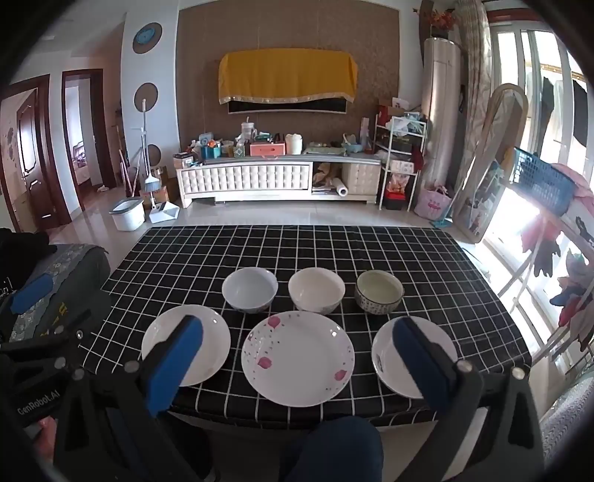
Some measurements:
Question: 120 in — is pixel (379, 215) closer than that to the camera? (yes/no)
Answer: yes

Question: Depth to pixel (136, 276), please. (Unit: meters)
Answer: approximately 0.515 m

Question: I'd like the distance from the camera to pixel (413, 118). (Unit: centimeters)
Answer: approximately 142.5 cm

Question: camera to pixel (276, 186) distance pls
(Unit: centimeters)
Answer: approximately 179.6 cm

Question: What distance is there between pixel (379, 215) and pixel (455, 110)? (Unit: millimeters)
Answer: approximately 1222 mm

